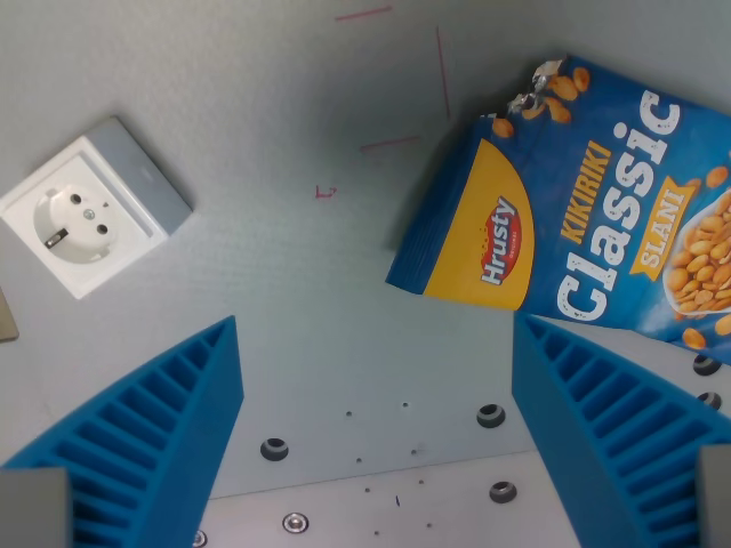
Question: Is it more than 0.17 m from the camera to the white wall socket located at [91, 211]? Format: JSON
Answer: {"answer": true}

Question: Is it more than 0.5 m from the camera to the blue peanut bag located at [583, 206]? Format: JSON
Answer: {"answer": false}

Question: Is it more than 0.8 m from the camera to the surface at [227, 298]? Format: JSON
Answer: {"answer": false}

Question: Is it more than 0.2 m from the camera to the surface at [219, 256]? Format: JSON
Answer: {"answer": true}

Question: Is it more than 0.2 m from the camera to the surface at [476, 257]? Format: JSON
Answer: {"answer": true}

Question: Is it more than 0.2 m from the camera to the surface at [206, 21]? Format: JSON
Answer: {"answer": true}

